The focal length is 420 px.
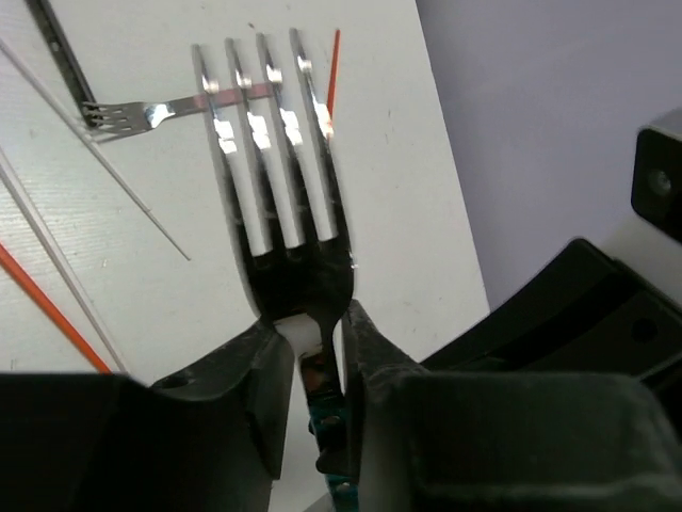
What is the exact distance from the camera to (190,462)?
0.177 feet

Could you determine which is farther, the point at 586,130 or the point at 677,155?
the point at 586,130

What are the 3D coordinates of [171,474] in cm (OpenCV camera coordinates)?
(-1.9, 2.5, 4.9)

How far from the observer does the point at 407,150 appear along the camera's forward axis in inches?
24.15

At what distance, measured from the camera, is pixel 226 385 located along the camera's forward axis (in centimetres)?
7.3

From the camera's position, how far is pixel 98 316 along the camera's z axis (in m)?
0.289

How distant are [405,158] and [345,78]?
0.142m

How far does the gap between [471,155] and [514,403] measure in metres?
0.785

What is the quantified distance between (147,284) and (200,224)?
69 millimetres

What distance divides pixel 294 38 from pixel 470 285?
1.484ft

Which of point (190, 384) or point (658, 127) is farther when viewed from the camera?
point (658, 127)

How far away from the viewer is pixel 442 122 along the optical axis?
27.93 inches

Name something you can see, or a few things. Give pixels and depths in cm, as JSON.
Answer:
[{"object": "red chopstick", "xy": [48, 304], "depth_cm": 26.8}, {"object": "fork", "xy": [305, 280], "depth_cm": 11.2}]

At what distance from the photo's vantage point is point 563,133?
0.652 m

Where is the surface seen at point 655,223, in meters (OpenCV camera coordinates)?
(0.119, -0.013, 0.152)

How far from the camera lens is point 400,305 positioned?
541 mm

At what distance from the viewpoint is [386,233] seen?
0.544 meters

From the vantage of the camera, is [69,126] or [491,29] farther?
[491,29]
